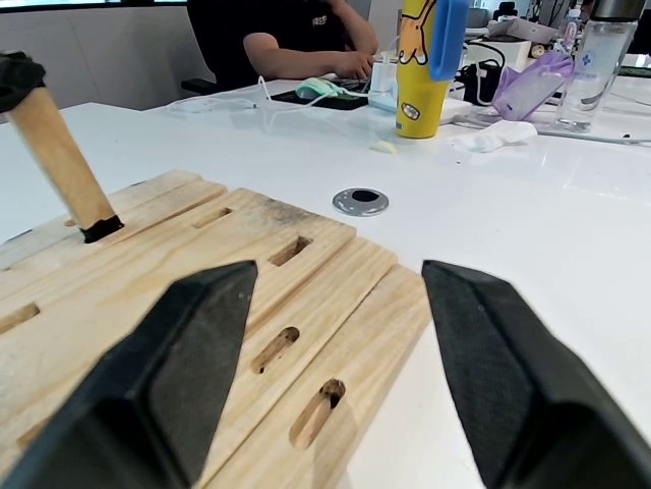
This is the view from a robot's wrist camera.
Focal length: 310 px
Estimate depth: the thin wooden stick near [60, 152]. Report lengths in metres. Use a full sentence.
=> The thin wooden stick near [60, 152] appears at a camera distance of 0.199 metres.
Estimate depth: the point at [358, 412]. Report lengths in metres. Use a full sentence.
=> The point at [358, 412] appears at a camera distance of 0.130 metres.
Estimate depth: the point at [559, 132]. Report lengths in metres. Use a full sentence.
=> The point at [559, 132] appears at a camera distance of 0.478 metres.
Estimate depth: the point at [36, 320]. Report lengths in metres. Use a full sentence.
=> The point at [36, 320] appears at a camera distance of 0.163 metres.
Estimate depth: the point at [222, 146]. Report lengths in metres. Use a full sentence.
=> The point at [222, 146] appears at a camera distance of 0.468 metres.
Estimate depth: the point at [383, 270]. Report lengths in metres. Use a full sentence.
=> The point at [383, 270] appears at a camera distance of 0.201 metres.
